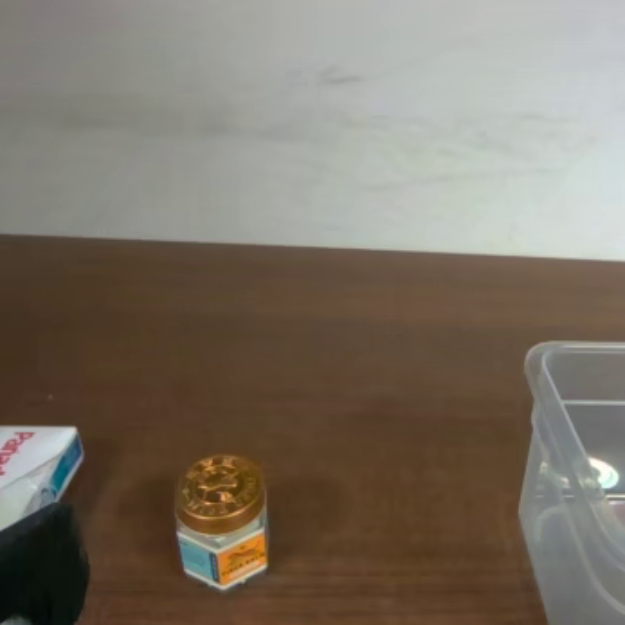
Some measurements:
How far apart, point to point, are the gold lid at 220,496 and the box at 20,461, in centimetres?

11.6cm

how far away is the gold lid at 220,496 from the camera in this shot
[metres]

0.258m

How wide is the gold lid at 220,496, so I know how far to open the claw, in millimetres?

38mm

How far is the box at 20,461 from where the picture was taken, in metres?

0.292m

